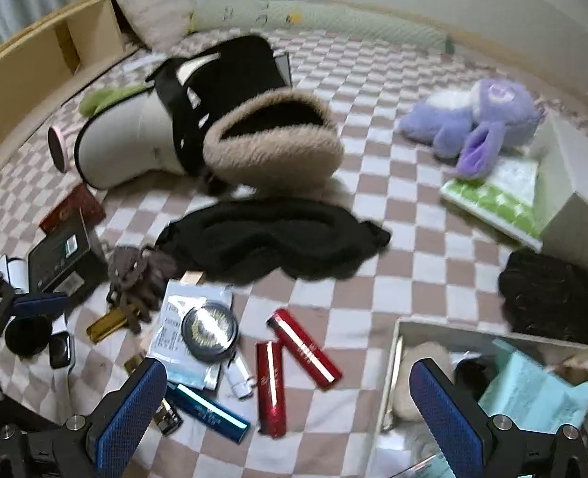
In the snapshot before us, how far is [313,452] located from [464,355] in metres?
0.154

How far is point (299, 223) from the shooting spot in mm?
301

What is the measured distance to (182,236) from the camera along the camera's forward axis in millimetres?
269

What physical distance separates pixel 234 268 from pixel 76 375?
0.697ft

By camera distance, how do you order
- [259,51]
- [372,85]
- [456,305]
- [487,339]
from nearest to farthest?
[487,339] < [456,305] < [259,51] < [372,85]

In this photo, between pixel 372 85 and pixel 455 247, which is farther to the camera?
pixel 372 85

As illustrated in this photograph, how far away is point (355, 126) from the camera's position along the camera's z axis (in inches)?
16.76

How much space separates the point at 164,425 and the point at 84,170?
32.2 centimetres

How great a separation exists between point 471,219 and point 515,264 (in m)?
0.085

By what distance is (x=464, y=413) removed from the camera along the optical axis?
0.065 metres

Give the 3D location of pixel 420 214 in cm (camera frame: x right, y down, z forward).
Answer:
(15.3, -3.3, 32.7)

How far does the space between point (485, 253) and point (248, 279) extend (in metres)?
0.278

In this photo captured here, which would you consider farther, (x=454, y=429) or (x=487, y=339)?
(x=487, y=339)

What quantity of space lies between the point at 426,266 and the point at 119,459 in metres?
0.302

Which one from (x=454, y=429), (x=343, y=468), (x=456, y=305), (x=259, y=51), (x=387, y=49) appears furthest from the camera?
(x=387, y=49)

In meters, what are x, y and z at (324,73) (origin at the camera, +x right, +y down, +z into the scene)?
(0.067, -0.364, 0.557)

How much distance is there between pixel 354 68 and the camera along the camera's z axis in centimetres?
58.5

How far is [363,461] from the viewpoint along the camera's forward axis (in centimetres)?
17.4

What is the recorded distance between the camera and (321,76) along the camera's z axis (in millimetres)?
544

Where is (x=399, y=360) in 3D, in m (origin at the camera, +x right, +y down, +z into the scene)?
(0.082, 0.091, 0.198)

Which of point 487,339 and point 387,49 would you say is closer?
point 487,339

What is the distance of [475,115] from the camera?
1.036 ft

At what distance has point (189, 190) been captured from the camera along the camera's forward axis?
367 mm
